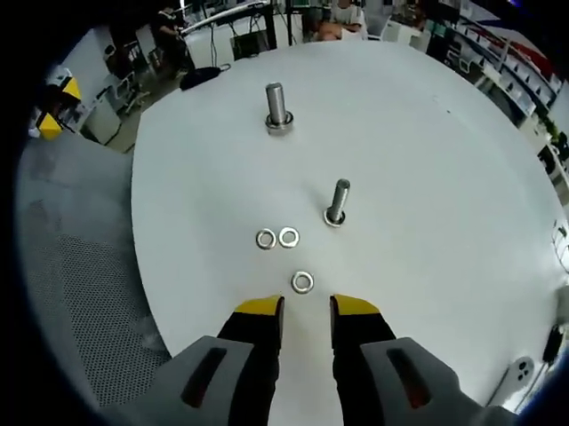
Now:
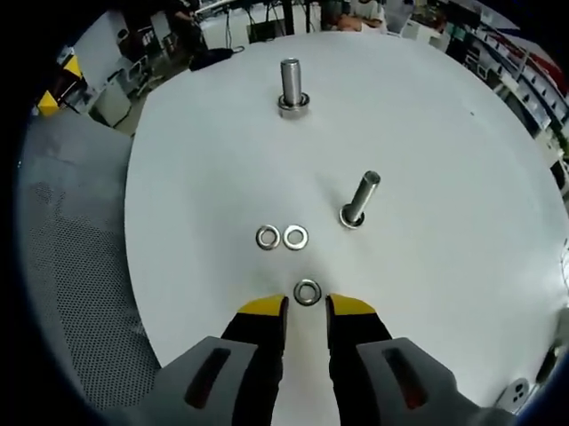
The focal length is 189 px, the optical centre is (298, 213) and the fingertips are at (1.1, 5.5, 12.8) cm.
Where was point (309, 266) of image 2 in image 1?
[302, 261]
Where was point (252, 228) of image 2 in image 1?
[251, 232]
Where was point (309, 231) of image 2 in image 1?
[300, 231]
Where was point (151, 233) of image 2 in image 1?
[159, 242]
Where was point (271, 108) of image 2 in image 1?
[259, 126]
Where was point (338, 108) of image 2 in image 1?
[319, 122]
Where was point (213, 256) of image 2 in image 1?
[219, 259]
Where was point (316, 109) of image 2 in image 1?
[299, 125]
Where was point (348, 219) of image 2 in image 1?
[331, 219]
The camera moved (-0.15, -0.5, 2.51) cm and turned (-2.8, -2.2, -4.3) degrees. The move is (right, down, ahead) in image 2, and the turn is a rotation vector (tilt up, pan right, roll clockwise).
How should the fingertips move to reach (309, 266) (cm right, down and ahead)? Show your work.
Match in image 1: (302, 261)
Lens distortion: small
Without the rotation = (302, 261) rotated by (2.8, 2.2, 4.3) degrees = (306, 252)
Shift in y = 252 - 266 = -14 px
Pixels from centre = 252 - 213 = 39 px
Depth = (focal length * move down - pixels from centre * move ahead) / shift = (189 * (-0.5) - 39 * 2.51) / (-14) = (-94.5 - 97.89) / (-14) = -192.39 / (-14) = 13.7 cm
Right of the camera: about 0.8 cm
Down from the camera: about 4.0 cm
From the fingertips = (right, down, depth) - fingertips = (0.8, 4.0, 13.7) - (1.1, 5.5, 12.8) = (-0.3, -1.5, 0.9) cm
Between the fingers? maybe
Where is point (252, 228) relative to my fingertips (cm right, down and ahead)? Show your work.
Match in image 1: (251, 232)
Lens distortion: small
Without the rotation = (251, 232) rotated by (2.8, 2.2, 4.3) degrees = (258, 219)
Shift in y = 219 - 228 = -9 px, too small to triangulate
Depth: about 14.3 cm
Right of the camera = (x - centre x) * depth / focal length = (252 - 298) * 14.3 / 189 = -3.5 cm
Down from the camera = (y - centre y) * depth / focal length = (228 - 213) * 14.3 / 189 = 1.1 cm
From the fingertips = (right, down, depth) - fingertips = (-3.5, 1.1, 14.3) - (1.1, 5.5, 12.8) = (-4.6, -4.4, 1.5) cm
Between the fingers? no
